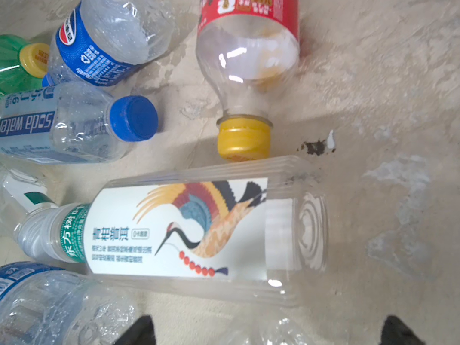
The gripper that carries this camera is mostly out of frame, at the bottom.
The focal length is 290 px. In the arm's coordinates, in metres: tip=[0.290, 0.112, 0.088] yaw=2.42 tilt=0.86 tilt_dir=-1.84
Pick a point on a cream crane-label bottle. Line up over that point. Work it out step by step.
Cream crane-label bottle: at (200, 227)
Where the gripper would land: (327, 309)
Offset right in the picture: about -0.035 m
Offset up in the picture: about 0.037 m
Picture right, in the arm's axes = (cos(yaw), sin(yaw)) = (cos(2.42), sin(2.42)) = (-0.751, 0.661)
Picture up, in the arm's axes = (-sin(yaw), cos(yaw)) = (-0.661, -0.751)
Move = offset right * picture right + offset up * picture up = -0.035 * (-0.751, 0.661) + 0.037 * (-0.661, -0.751) = (0.002, -0.051) m
Target = tip + move = (0.290, 0.112) + (0.002, -0.051) = (0.292, 0.061) m
Length of the move = sqrt(0.002^2 + (-0.051)^2) = 0.051 m
Lined up before moving (within 0.02 m)? 0.051 >= 0.02, so no
